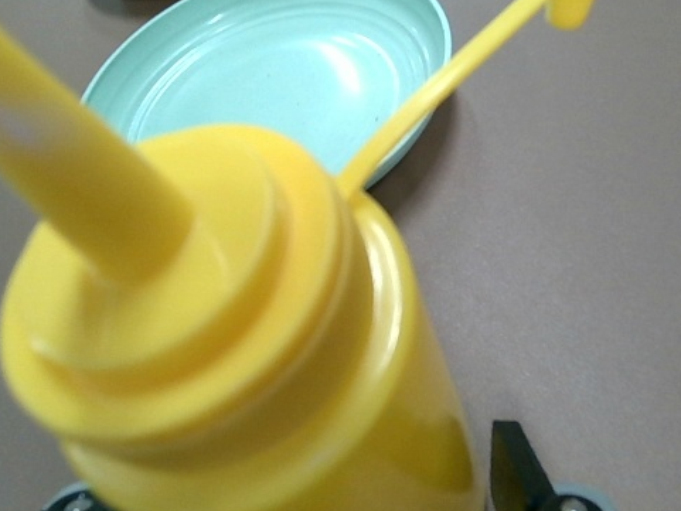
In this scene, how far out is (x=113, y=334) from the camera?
0.050 m

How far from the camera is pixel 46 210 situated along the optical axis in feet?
0.158

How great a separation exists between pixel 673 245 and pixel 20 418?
0.879 ft

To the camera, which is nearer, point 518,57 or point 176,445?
point 176,445

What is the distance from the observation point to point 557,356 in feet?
0.615

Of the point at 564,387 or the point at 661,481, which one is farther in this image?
the point at 564,387

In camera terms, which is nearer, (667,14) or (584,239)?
(584,239)

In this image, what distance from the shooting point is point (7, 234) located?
0.300 meters

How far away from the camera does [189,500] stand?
0.177 ft

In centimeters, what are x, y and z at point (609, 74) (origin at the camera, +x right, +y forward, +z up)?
(12.9, 25.0, 8.7)

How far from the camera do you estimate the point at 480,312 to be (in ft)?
0.670

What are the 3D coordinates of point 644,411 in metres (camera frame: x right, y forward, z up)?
(0.098, 0.170, -0.050)

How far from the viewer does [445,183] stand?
241 millimetres

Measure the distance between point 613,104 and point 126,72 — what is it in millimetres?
261

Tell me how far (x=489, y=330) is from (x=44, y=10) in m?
0.422

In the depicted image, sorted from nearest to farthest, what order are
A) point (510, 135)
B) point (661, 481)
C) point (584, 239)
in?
1. point (661, 481)
2. point (584, 239)
3. point (510, 135)

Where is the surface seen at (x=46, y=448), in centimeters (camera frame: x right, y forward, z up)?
(-11.4, 22.5, -7.5)

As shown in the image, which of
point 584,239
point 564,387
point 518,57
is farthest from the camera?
point 518,57

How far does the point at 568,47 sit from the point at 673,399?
0.595 feet

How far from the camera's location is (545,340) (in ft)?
0.628

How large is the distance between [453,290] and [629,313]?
0.064m

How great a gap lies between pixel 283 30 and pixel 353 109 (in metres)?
0.088

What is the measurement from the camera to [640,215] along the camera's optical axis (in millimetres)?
207
